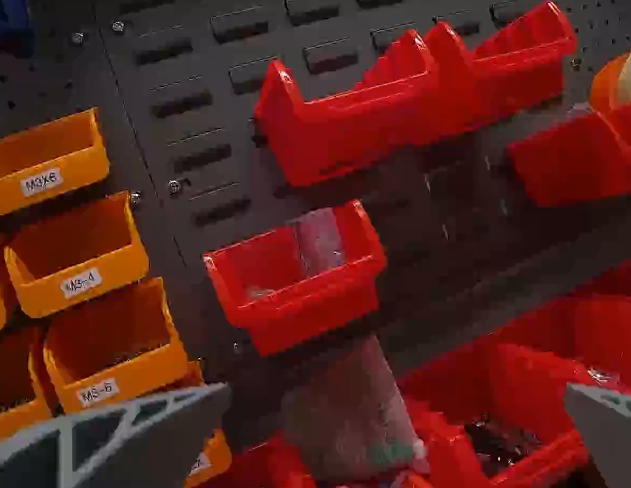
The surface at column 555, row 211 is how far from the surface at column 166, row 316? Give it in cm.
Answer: Close to 40.8 cm.
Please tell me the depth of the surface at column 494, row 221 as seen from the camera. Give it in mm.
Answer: Looks like 519 mm.
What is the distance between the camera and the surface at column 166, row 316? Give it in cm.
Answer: The camera is 38.3 cm from the surface at column 166, row 316.
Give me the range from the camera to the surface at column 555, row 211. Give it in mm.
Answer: It's 534 mm away.
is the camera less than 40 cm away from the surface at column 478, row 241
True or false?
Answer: False.
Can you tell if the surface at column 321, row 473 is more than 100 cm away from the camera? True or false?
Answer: False.
